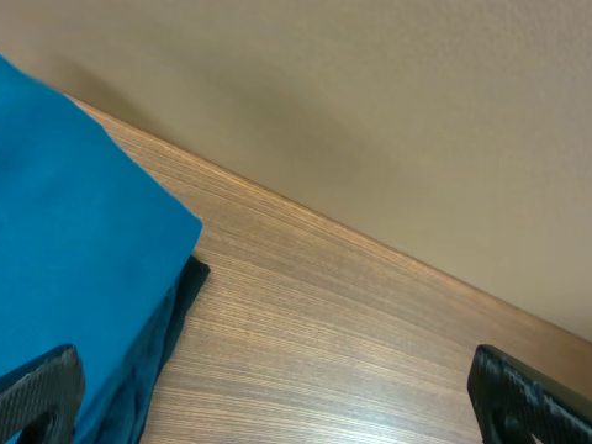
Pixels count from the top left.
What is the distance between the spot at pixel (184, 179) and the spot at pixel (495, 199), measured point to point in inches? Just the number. 13.1
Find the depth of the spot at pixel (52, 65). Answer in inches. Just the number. 14.5
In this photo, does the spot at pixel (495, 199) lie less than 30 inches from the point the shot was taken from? Yes
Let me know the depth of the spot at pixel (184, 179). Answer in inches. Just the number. 17.3
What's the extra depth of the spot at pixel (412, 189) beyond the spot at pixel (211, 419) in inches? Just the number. 2.7
